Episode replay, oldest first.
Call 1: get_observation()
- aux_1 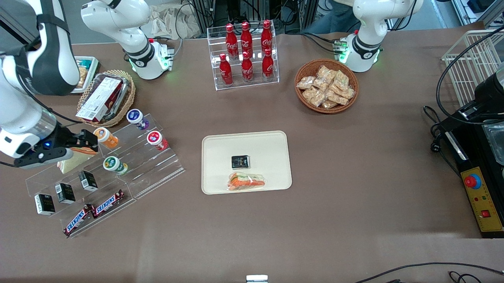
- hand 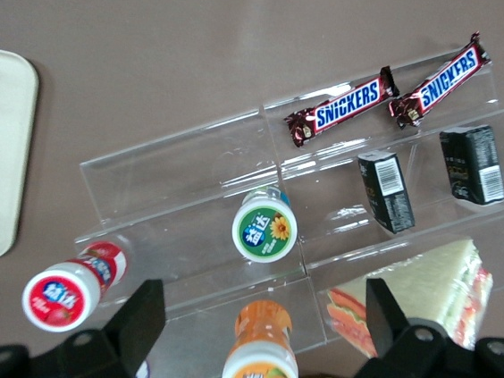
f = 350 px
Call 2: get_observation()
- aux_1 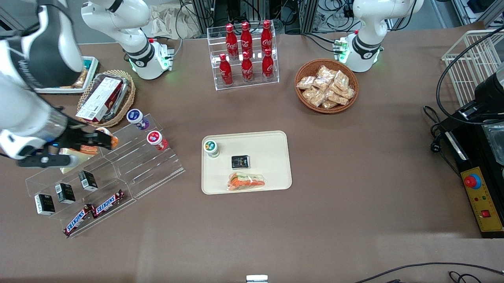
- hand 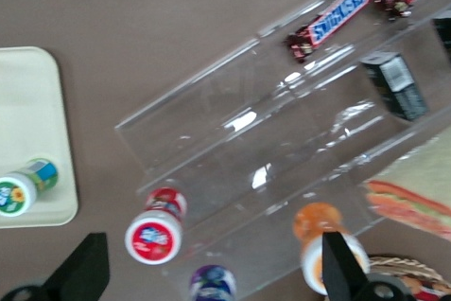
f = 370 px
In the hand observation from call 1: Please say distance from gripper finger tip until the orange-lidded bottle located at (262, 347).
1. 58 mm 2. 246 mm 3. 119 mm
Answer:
3
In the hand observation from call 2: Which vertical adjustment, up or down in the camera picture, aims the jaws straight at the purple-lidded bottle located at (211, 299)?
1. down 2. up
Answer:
1
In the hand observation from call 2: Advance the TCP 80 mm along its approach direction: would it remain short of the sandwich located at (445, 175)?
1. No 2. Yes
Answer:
2
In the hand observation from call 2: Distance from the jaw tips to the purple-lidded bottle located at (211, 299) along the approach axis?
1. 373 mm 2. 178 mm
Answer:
2
